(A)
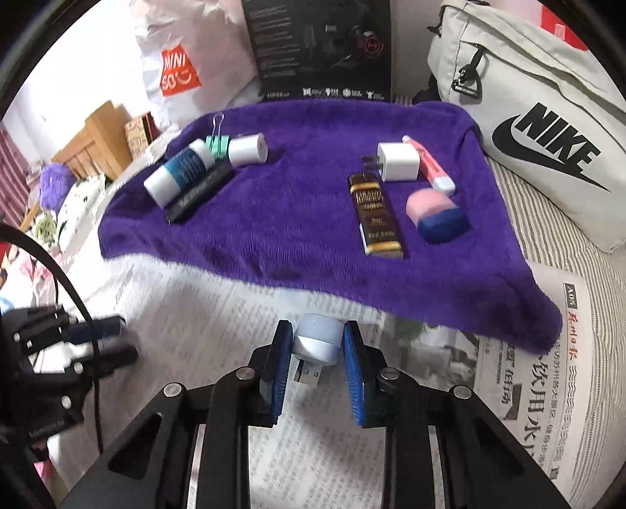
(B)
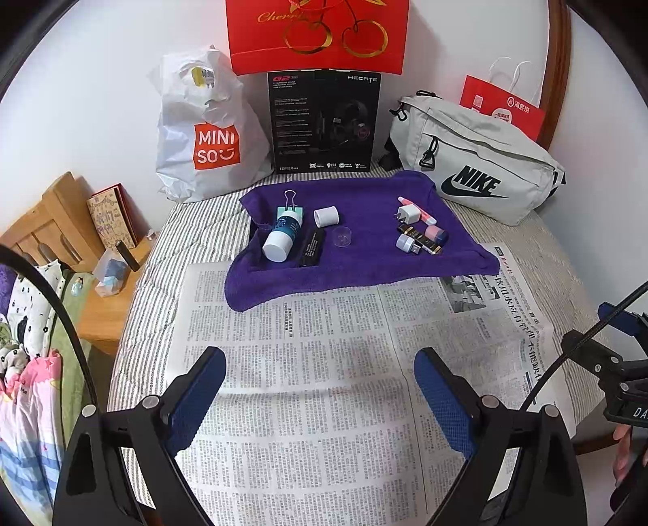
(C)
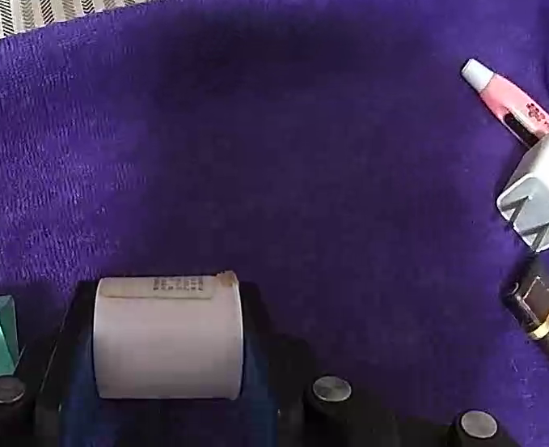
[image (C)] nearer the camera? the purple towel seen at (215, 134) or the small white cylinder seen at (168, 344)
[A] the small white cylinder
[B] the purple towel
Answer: [A] the small white cylinder
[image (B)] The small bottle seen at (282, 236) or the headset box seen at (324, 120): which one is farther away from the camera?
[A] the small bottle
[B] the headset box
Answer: [B] the headset box
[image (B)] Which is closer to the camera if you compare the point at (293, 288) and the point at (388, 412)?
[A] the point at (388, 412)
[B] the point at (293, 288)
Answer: [A] the point at (388, 412)
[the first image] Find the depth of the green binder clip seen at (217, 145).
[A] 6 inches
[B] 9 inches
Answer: [B] 9 inches
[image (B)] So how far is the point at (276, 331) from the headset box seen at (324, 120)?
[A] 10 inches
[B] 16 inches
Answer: [B] 16 inches
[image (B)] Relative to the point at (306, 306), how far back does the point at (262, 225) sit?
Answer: 2 inches.
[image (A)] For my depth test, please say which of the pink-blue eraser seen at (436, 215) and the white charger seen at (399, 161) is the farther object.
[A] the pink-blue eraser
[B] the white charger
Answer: [B] the white charger
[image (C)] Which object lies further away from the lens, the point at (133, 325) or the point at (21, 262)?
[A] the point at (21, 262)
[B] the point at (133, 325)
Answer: [A] the point at (21, 262)
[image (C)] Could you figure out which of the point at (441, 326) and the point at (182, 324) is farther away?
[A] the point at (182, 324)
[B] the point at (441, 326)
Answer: [B] the point at (441, 326)
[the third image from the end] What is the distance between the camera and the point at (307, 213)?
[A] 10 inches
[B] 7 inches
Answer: [B] 7 inches
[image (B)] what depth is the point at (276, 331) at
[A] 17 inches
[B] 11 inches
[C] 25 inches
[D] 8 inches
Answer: [B] 11 inches
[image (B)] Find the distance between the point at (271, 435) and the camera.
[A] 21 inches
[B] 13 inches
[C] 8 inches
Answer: [C] 8 inches
